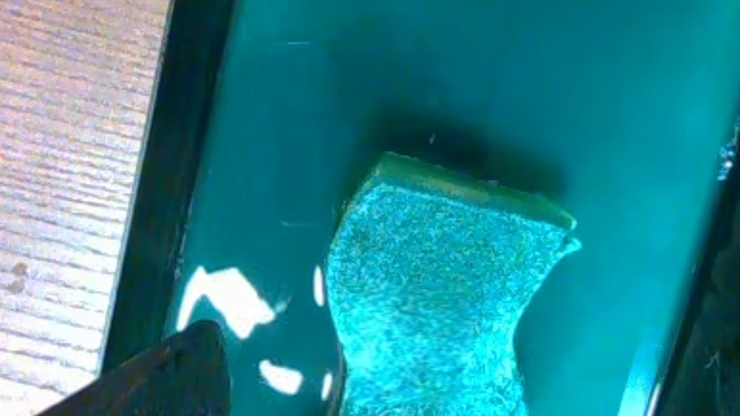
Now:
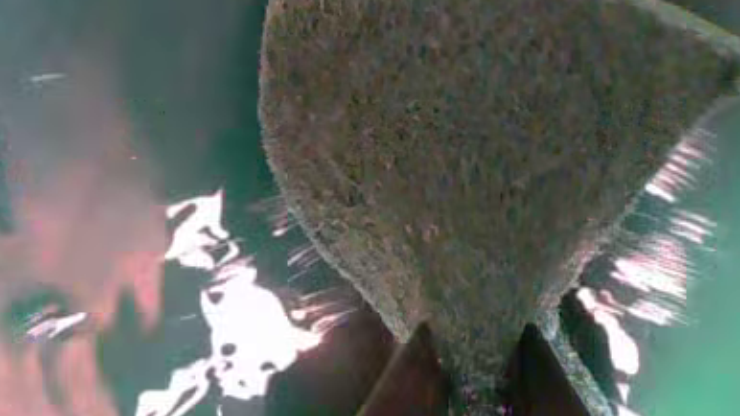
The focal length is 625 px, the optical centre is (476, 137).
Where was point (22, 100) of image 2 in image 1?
[258, 161]
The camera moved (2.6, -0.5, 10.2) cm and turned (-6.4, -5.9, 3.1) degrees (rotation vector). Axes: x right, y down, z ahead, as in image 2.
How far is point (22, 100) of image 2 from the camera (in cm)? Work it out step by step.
In image 1: (258, 161)
Lens distortion: small
Without the rotation = (258, 161) rotated by (6.4, 5.9, -3.1) degrees = (327, 101)
Disparity in x = 327 - 22 = 305 px
Pixels from centre = 327 - 476 = -149 px
Depth = (focal length * move right - pixels from centre * move ahead) / disparity = (625 * 2.6 - (-149) * 10.2) / 305 = (1625 - (-1519.8)) / 305 = 3144.8 / 305 = 10.3 cm
